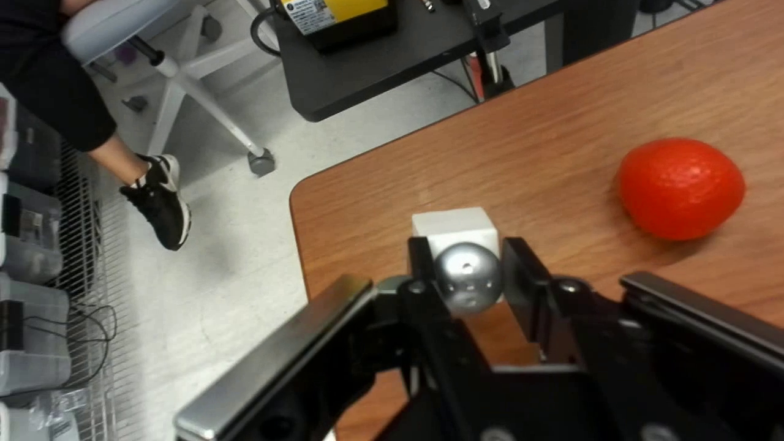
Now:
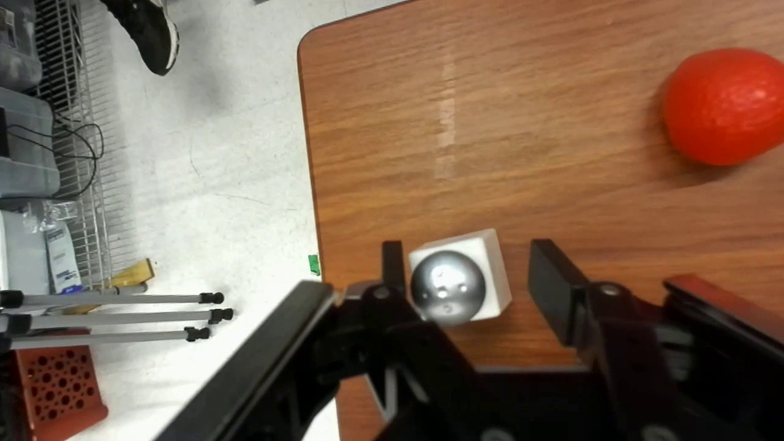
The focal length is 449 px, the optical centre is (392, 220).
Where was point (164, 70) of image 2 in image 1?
[177, 245]
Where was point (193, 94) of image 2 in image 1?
[203, 264]
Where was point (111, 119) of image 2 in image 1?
[125, 299]
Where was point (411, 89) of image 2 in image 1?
[393, 217]
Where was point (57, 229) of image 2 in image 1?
[64, 422]
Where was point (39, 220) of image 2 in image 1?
[46, 414]
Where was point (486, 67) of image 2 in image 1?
[457, 188]
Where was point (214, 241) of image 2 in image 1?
hidden
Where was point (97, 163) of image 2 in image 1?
[109, 345]
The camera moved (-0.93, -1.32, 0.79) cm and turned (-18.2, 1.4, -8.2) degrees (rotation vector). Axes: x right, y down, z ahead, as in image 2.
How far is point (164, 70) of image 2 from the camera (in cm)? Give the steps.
In image 1: (177, 245)
Lens distortion: small
With the camera's turn undone = (177, 245) rotated by (18.2, -1.4, 8.2) degrees = (162, 65)
Disparity in y = 65 - 70 = -5 px, too small to triangulate
Depth by eye ~ 93.9 cm
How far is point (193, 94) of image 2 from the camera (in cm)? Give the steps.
In image 1: (203, 264)
Lens distortion: small
With the camera's turn undone = (203, 264) rotated by (18.2, -1.4, 8.2) degrees = (190, 90)
Disparity in y = 90 - 94 = -4 px, too small to triangulate
Depth by eye ~ 113.0 cm
